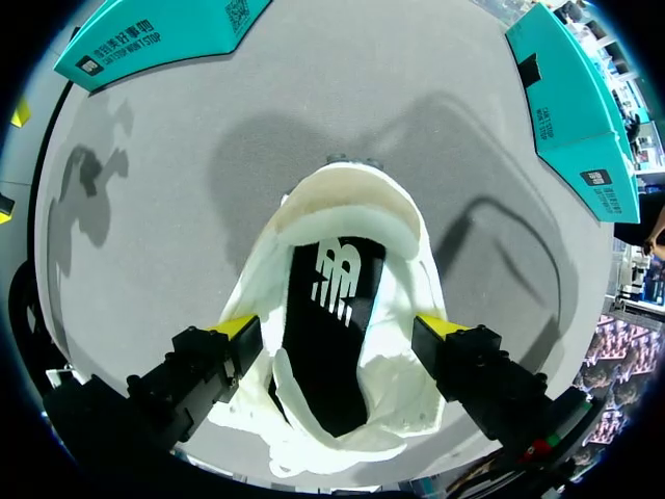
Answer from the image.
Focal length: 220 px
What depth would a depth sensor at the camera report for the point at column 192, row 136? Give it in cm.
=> 16.1 cm
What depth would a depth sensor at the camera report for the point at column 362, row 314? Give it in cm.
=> 13.4 cm
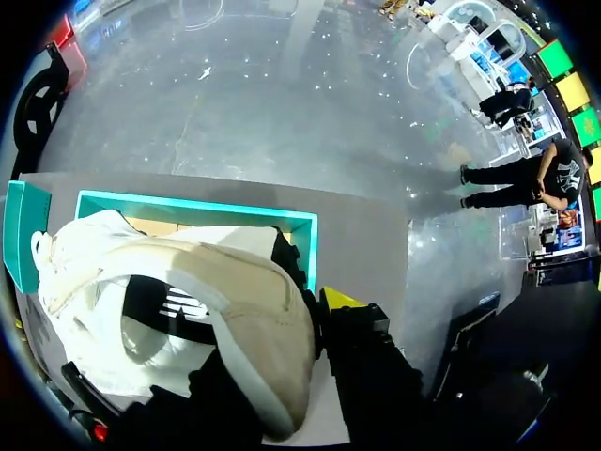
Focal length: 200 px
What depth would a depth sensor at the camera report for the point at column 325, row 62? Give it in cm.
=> 148.7 cm
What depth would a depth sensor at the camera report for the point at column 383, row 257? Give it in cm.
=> 40.7 cm
